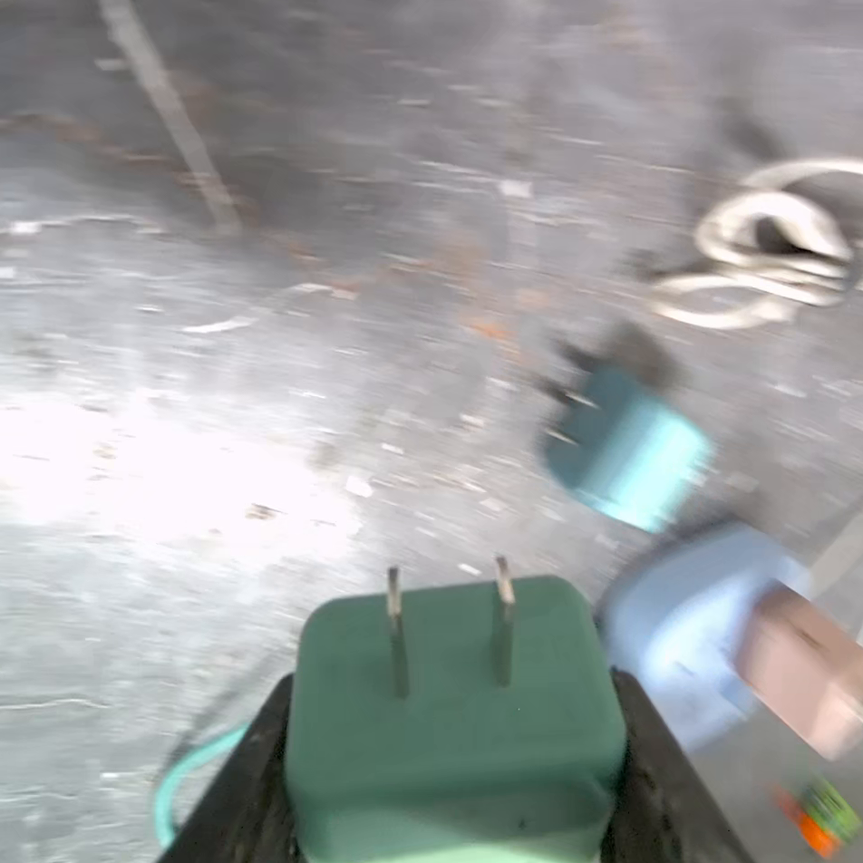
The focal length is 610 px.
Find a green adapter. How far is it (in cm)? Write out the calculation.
Pixel: (453, 722)
Endpoints: (285, 757), (624, 751)
Apparent size = √((624 − 285)² + (757 − 751)²) = 339 px
True size ≈ 3.9 cm
Depth = focal length × true size / apparent size = 610 × 3.9 / 339 = 7.0 cm
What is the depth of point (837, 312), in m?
0.27
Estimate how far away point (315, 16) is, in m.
0.13
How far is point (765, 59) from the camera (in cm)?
19.7
